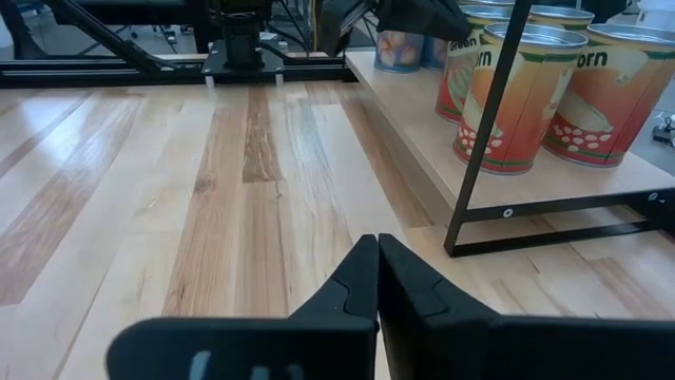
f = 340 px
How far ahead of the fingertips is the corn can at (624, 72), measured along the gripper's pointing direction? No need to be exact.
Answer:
0.17 m
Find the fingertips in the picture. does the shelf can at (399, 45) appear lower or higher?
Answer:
Higher
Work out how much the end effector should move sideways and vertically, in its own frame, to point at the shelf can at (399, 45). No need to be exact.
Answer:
0.07 m to the right, 0.08 m up
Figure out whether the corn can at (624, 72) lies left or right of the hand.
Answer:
Right
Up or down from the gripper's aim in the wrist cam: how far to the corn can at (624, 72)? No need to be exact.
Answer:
0.05 m up
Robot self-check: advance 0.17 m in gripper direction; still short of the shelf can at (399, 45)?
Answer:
Yes
